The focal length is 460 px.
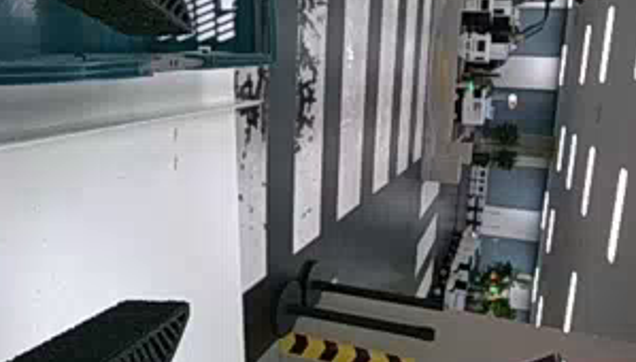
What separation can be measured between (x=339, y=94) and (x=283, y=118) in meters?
0.826

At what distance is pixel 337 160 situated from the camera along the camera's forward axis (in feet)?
10.906

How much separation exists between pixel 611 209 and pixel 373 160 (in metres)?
4.106

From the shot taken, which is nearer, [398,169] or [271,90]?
[271,90]

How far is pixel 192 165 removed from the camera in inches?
25.28

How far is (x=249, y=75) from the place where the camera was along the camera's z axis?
2140 millimetres

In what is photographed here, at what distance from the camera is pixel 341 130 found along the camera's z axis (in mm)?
3350

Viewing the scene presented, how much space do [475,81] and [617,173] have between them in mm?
3747

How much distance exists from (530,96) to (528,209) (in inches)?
114.66

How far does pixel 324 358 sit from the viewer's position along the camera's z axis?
8.719 feet

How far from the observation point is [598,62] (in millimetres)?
7928

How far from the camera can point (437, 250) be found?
361.65 inches

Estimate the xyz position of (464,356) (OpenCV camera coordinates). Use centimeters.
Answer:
(83.3, 99.3, 255.5)

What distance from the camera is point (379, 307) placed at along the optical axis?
127.18 inches

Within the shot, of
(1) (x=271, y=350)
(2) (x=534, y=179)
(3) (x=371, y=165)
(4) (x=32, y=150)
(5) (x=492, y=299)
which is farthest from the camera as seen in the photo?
(2) (x=534, y=179)

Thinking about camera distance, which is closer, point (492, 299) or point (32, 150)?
point (32, 150)

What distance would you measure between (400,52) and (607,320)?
433.0cm

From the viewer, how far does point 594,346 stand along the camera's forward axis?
8.762 ft

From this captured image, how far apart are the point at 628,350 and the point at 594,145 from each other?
6.088 meters

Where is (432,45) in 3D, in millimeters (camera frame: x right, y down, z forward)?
(1632, -1915, 6342)

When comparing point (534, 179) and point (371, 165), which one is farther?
point (534, 179)

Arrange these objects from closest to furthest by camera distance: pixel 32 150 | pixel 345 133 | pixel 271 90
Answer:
1. pixel 32 150
2. pixel 271 90
3. pixel 345 133

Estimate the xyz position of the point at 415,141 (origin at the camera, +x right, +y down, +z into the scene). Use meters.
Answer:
(1.289, -0.516, 5.928)
